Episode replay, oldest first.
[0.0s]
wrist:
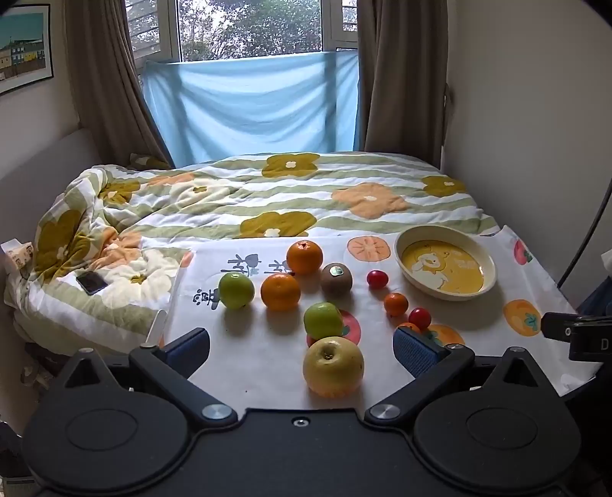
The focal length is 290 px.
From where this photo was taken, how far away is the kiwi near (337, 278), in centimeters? 42.5
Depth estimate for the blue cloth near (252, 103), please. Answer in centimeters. 149.6
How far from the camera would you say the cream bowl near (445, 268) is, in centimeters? 47.4
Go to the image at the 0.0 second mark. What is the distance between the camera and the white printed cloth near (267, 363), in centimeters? 35.6
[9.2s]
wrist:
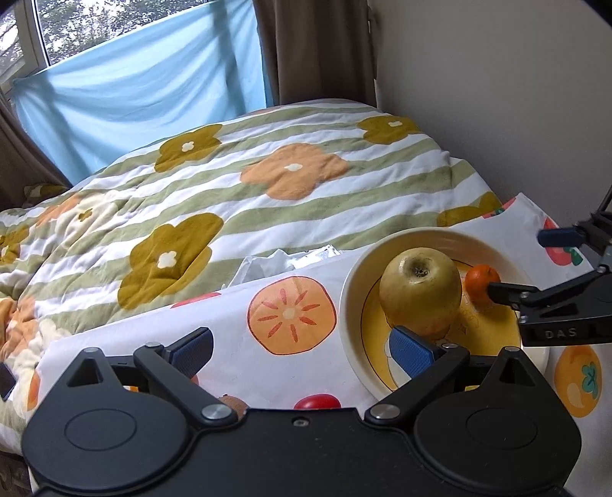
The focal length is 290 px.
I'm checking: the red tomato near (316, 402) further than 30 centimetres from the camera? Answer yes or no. No
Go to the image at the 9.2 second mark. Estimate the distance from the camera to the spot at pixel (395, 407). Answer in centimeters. 6.3
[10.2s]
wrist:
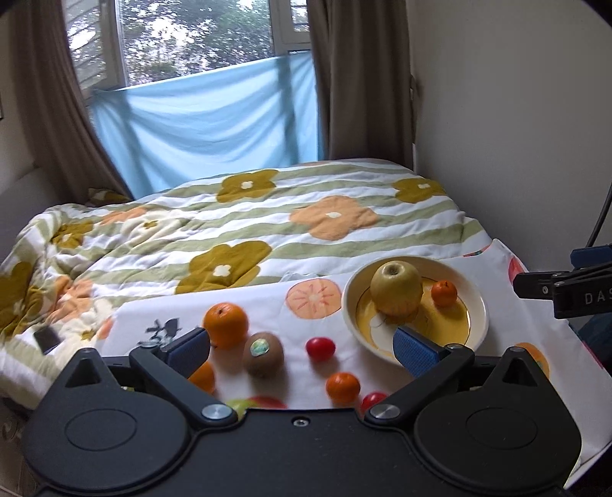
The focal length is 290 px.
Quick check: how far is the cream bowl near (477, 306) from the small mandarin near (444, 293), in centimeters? 5.4
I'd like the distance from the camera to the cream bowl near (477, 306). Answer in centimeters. 33.2
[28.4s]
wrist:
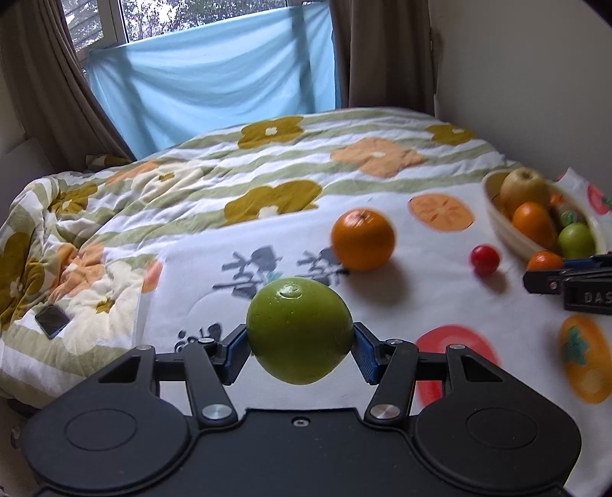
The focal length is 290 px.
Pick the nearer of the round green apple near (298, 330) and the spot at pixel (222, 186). round green apple near (298, 330)
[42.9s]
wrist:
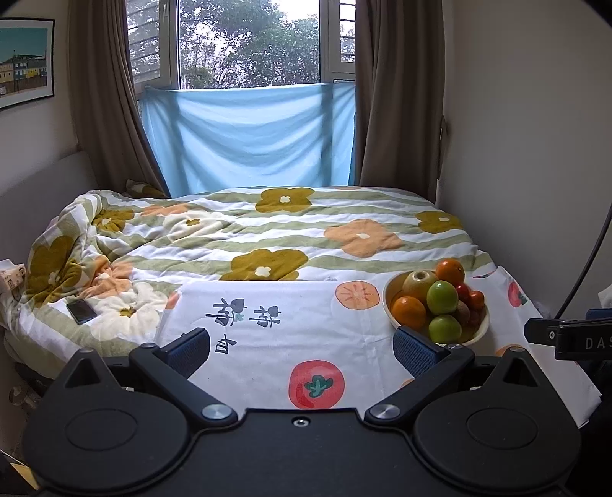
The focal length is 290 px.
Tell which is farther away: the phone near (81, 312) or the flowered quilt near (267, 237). flowered quilt
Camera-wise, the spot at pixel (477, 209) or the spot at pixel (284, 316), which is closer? spot at pixel (284, 316)
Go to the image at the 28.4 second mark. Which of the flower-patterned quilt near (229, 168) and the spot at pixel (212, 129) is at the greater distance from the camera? spot at pixel (212, 129)
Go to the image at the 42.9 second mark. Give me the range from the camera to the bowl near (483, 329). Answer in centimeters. 39.1
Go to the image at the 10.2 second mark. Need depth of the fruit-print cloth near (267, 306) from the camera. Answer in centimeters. 41.3
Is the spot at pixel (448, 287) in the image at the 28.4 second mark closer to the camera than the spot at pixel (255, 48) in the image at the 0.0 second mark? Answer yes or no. Yes
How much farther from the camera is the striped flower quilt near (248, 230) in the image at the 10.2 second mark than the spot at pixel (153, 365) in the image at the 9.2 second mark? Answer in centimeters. 85.0
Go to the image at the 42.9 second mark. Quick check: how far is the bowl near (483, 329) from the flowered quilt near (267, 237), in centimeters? 83.9
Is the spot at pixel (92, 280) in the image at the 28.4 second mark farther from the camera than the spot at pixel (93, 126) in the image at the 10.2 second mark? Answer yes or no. No
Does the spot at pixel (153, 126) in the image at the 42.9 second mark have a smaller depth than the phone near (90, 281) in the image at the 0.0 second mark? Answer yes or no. No
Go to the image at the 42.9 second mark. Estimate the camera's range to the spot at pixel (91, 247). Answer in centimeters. 90.1
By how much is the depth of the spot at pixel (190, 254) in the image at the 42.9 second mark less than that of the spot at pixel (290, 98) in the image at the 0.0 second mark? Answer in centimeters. 48.1
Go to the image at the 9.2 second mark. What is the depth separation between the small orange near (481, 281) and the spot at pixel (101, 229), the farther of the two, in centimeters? 48.6
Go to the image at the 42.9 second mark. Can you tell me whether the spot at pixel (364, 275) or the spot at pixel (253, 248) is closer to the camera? spot at pixel (364, 275)
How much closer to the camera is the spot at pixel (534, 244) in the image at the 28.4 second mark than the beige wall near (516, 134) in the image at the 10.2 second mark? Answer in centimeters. 47.1
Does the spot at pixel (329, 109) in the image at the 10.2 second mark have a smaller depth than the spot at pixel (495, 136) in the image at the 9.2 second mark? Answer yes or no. No
